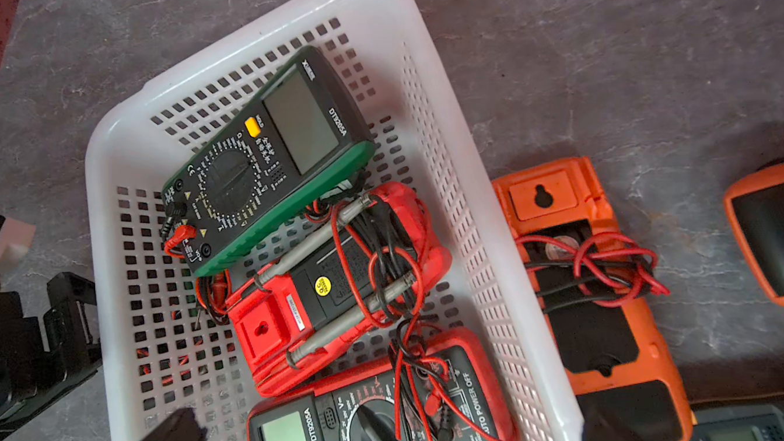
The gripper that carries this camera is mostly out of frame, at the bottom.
[request] How far does the hand have to reach forward to get level with the basket @ column 101, row 261? Reply in plain English.
[reply] Along where the gripper points, the separation between its tips and the basket @ column 101, row 261 is 16.5 cm.
[request] Say whether the arm needs to shift left or right to align with the basket @ column 101, row 261. Reply in plain English.
[reply] The side of the gripper that the basket @ column 101, row 261 is on is the left.
